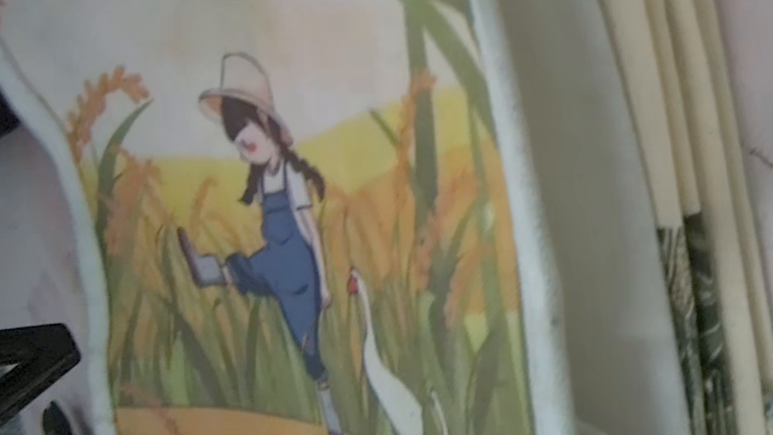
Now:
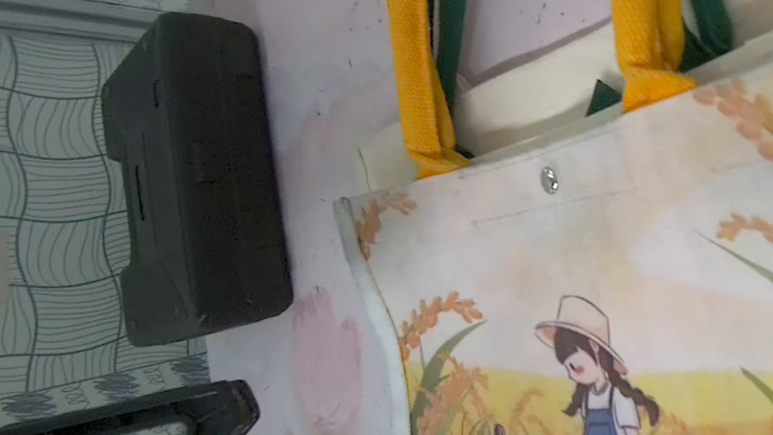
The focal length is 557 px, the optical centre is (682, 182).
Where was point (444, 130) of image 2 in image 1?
out of view
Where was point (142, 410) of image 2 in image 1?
moved
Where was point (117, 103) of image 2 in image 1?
out of view
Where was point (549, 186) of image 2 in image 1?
out of view
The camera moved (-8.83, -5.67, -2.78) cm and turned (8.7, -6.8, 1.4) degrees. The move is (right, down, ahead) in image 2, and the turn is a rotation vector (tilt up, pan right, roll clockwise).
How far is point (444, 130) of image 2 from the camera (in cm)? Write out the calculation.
Same point in image 1: out of view, so can't triangulate
Depth by eye ≈ 28.0 cm
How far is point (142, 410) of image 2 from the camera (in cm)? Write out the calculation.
Same point in image 1: it moved, so can't triangulate
Depth by eye ≈ 18.4 cm
